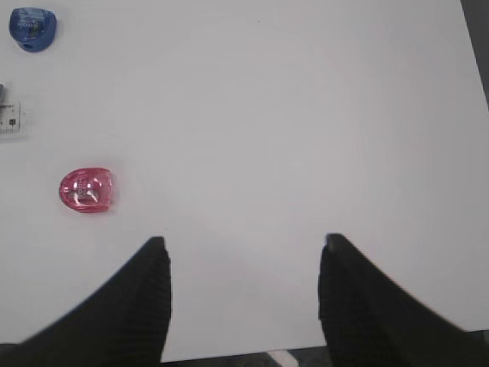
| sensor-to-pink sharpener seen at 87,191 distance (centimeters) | 35.5 |
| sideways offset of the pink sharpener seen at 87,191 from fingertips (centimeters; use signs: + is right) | -12.7 |
